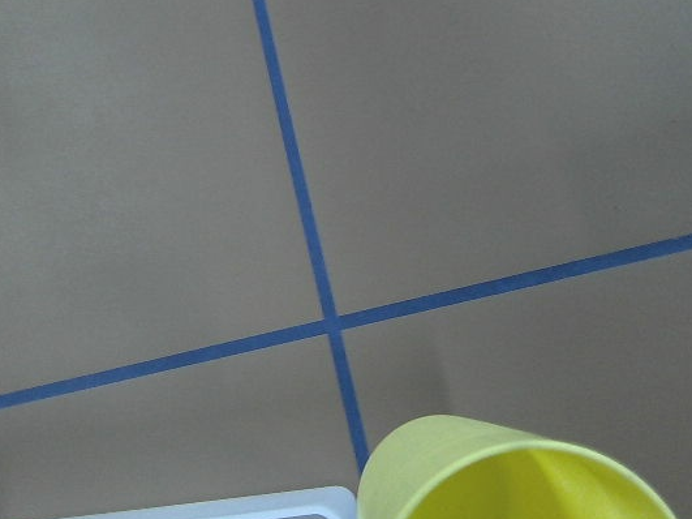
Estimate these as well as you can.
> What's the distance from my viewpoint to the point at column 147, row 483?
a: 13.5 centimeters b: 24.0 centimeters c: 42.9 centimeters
c
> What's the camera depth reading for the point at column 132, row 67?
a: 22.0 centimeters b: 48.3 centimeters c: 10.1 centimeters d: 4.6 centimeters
b
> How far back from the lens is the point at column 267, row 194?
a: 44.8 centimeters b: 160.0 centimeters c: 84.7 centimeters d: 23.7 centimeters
a
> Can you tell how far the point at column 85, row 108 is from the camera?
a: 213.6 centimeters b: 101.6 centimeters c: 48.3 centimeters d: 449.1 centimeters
c
